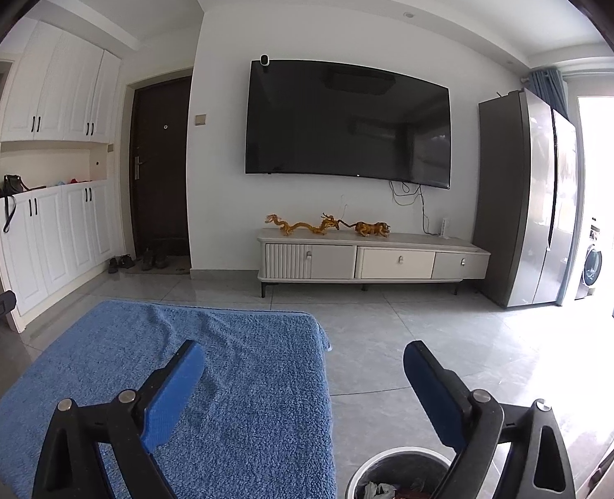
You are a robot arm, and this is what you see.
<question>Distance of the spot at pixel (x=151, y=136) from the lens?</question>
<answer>about 2.138 m</answer>
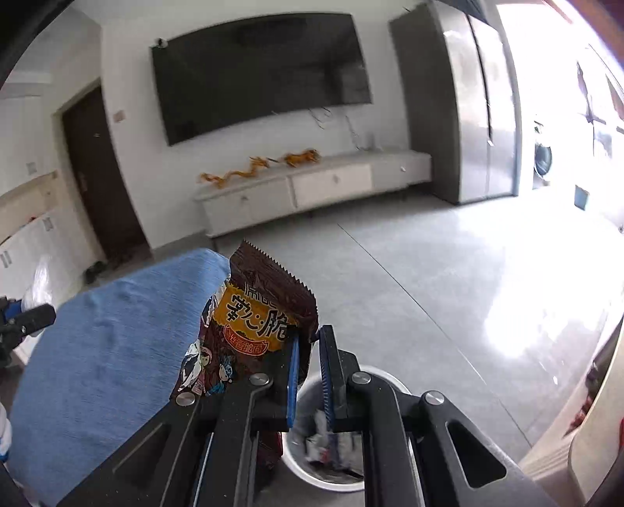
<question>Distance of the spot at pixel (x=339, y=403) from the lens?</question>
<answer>about 0.069 m</answer>
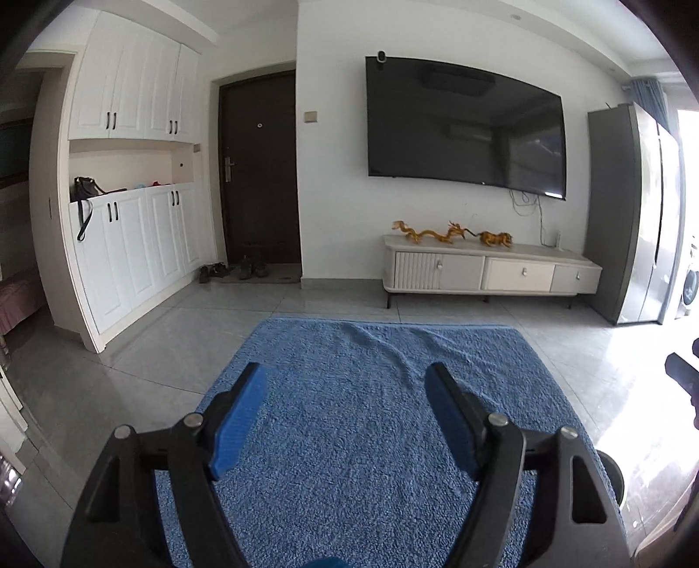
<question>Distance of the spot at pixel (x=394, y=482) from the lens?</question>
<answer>about 0.248 m</answer>
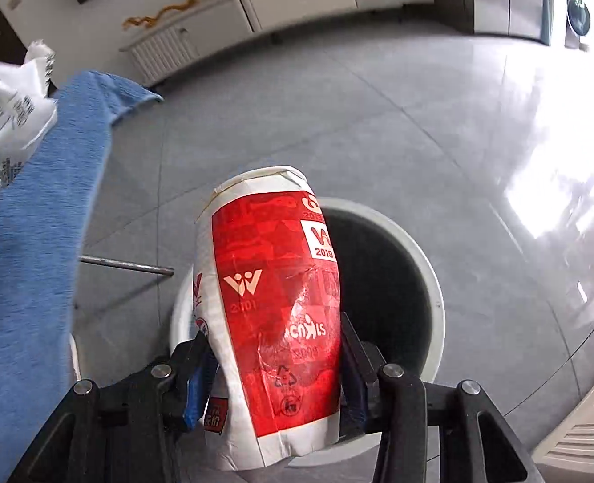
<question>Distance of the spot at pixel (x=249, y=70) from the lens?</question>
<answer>about 1.123 m</answer>
